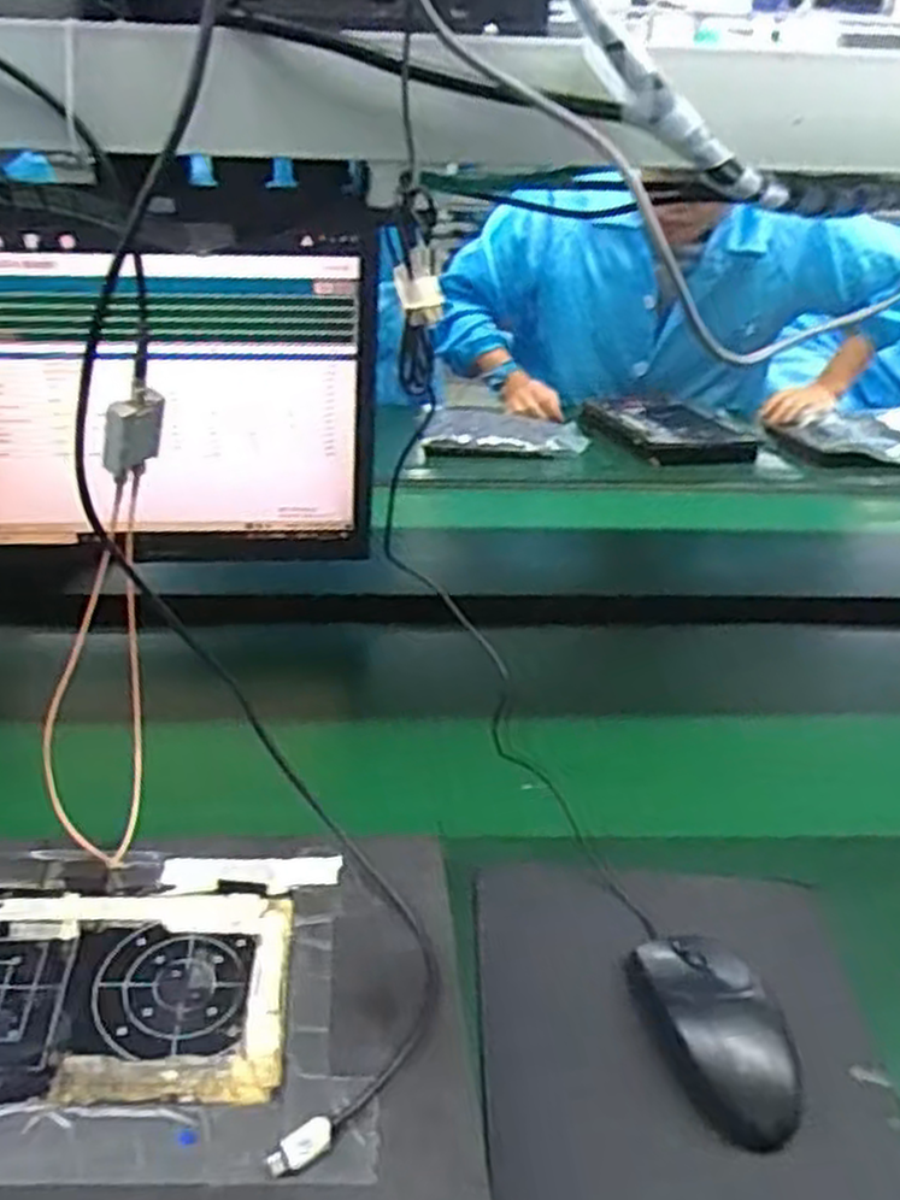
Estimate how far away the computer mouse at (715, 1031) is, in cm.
50.2
